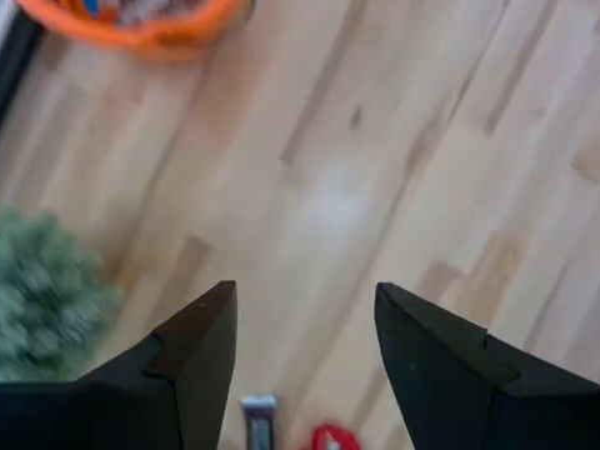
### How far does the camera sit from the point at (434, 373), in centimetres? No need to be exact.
8 cm.

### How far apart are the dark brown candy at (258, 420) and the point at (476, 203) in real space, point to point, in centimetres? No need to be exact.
30 cm.

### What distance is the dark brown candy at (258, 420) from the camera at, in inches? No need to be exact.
15 in.

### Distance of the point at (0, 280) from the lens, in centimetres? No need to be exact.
23 cm.

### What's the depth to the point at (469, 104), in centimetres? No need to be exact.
40 cm.

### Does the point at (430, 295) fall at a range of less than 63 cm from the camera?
Yep.

